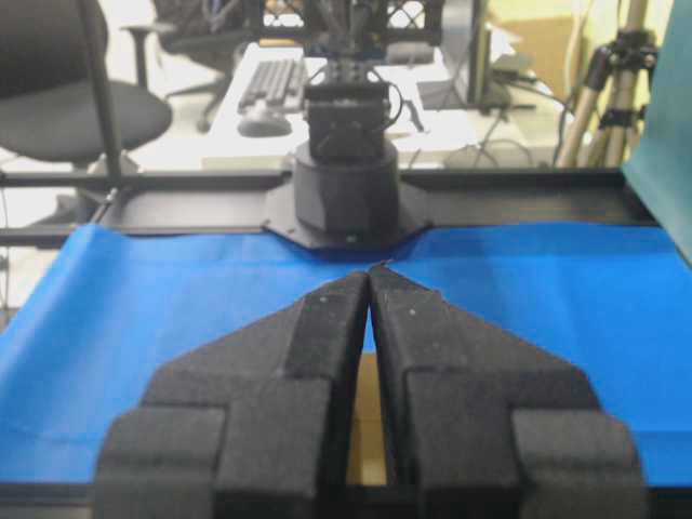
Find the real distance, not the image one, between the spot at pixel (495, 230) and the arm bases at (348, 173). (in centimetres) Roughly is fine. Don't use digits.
nineteen centimetres

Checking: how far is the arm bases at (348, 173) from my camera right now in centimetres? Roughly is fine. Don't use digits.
seventy-three centimetres

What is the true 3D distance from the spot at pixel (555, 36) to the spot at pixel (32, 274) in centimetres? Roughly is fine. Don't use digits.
one hundred eighty-nine centimetres

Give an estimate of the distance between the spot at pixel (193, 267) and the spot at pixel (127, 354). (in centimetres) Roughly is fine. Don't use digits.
fifteen centimetres

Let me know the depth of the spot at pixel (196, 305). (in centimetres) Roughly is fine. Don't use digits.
sixty-nine centimetres

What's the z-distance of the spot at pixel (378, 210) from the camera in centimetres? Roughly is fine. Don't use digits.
seventy-seven centimetres

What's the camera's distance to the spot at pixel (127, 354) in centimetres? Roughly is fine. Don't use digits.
sixty-two centimetres

